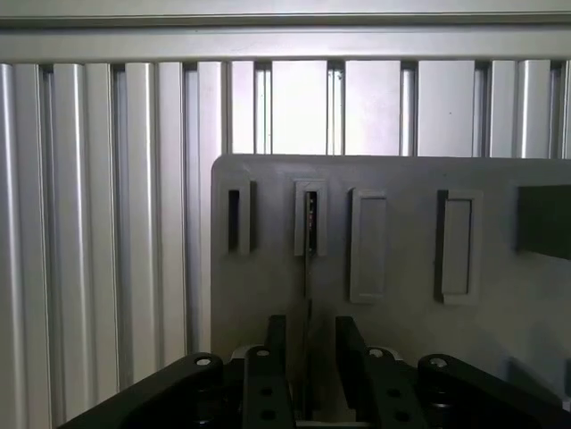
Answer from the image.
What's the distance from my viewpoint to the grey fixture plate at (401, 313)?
I'd say 18.7 cm.

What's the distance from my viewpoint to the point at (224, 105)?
I'd say 19.1 cm.

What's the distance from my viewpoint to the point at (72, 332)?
I'd say 19.7 cm.

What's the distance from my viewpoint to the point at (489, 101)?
I'd say 19.0 cm.

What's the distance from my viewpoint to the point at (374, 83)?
I'd say 18.9 cm.

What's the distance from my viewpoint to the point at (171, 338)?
I'd say 19.7 cm.

